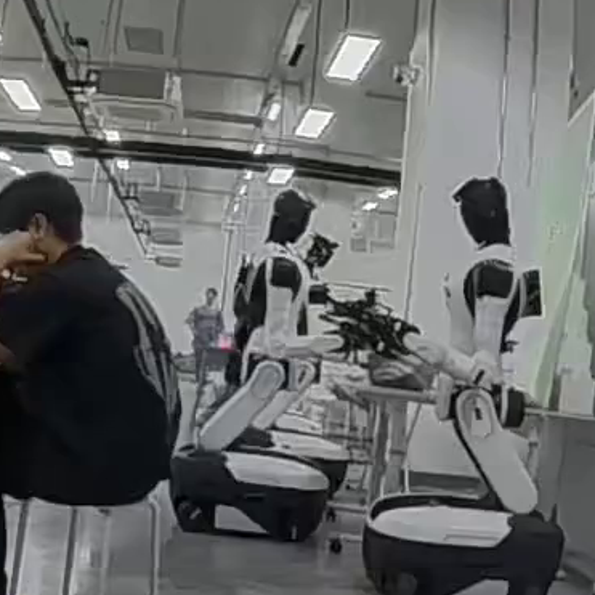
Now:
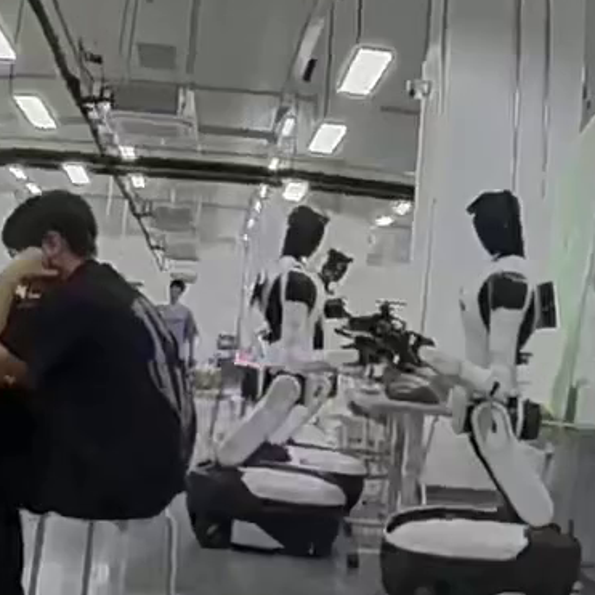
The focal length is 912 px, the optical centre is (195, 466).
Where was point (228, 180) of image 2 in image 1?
[213, 164]
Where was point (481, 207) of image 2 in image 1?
[468, 195]
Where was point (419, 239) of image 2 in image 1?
[404, 226]
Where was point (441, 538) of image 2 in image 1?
[425, 524]
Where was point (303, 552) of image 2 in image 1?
[286, 537]
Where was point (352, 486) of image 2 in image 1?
[335, 471]
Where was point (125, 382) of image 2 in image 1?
[110, 367]
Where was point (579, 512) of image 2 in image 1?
[562, 499]
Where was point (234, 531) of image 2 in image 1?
[217, 516]
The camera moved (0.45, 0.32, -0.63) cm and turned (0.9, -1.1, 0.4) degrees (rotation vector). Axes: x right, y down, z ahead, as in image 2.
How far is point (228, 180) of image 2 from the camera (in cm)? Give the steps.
Match in image 1: (213, 164)
Lens distortion: too large to triangulate
Estimated depth ≈ 777.9 cm
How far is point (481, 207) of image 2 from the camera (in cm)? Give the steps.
Match in image 1: (468, 195)
Lens distortion: too large to triangulate
Estimated depth ≈ 313.9 cm
